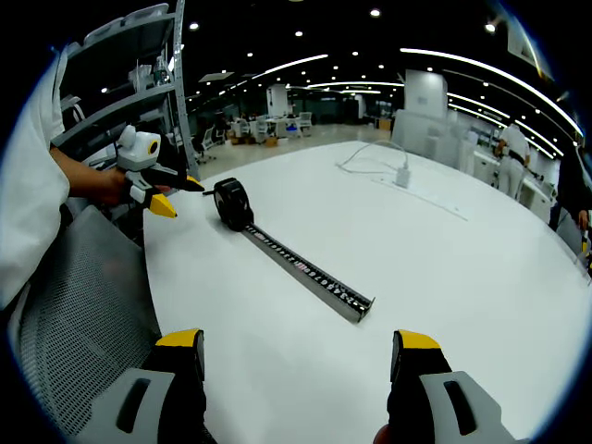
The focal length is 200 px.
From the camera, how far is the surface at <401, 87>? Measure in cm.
367.1
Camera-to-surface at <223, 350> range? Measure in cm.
16.4
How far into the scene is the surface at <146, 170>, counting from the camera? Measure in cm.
26.7
